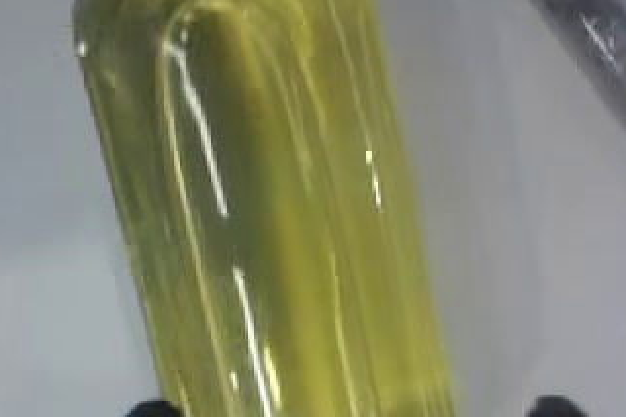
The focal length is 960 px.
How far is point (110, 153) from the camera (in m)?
0.184
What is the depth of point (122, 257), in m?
0.240
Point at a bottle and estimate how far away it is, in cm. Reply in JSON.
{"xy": [231, 53], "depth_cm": 17.7}
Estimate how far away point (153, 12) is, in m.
0.177
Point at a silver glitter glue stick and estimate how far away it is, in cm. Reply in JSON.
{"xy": [593, 24], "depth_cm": 22.2}
